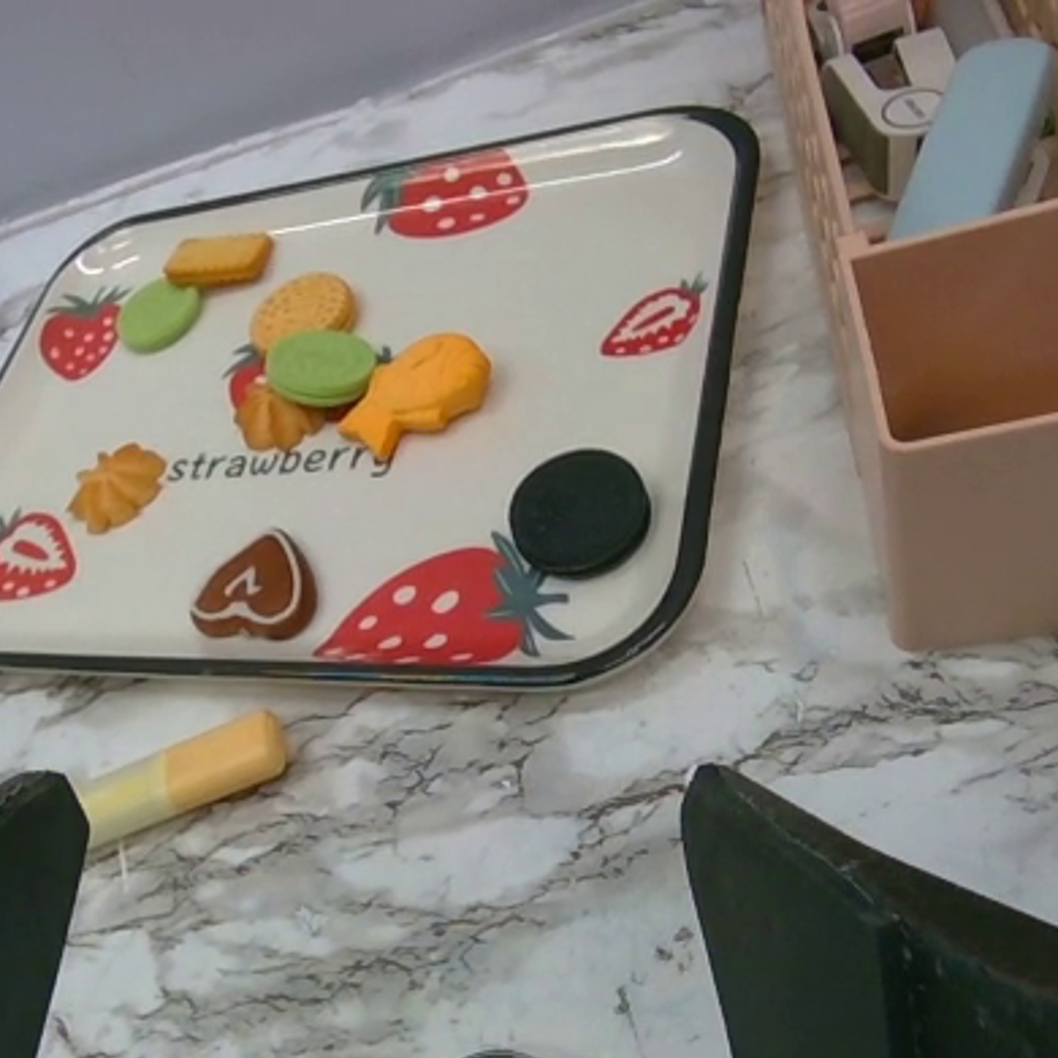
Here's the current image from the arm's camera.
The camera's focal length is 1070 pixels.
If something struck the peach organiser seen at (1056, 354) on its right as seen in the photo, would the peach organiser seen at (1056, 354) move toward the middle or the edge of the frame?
the middle
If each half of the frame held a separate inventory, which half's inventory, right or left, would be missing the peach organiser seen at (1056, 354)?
left
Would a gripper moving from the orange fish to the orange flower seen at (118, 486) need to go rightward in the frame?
no
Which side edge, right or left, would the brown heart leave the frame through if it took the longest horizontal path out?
right
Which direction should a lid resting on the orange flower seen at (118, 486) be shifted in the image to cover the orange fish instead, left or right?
right
